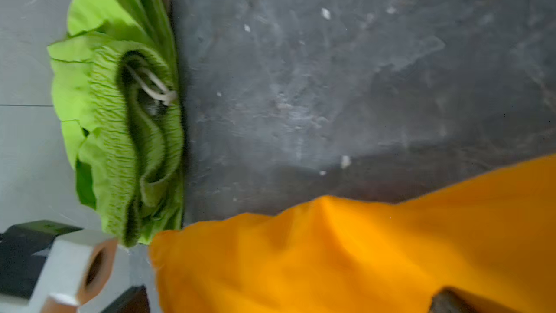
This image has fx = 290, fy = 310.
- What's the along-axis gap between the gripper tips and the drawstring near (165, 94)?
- 7.6 in
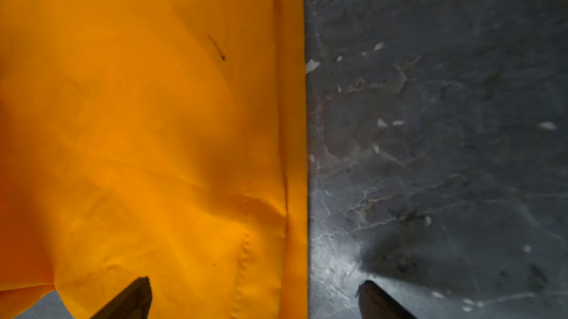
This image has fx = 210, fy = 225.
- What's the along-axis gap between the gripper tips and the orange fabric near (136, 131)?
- 2.3 in
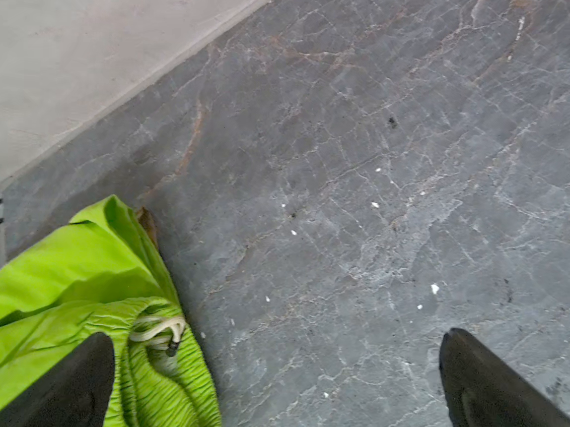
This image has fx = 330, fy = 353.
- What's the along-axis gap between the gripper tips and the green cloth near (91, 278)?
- 6.8 in
